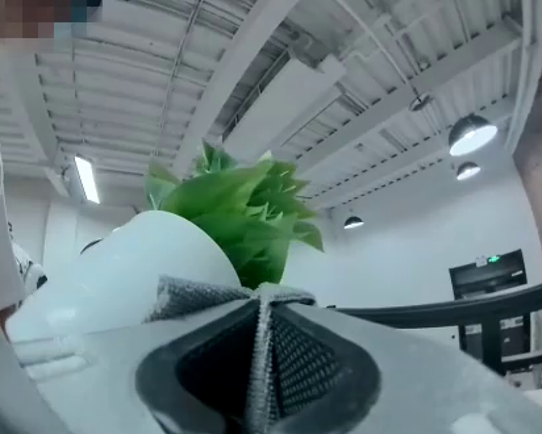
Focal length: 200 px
Is the separation between the spot at pixel x=153, y=75 and the camera under 2 feet?
1: No 2: Yes
1
is the camera less than 4 feet away from the spot at pixel x=350, y=115
1: No 2: Yes
1
Say the depth of the spot at pixel x=162, y=158.
1: 4.4 feet 2: 9.2 feet
2
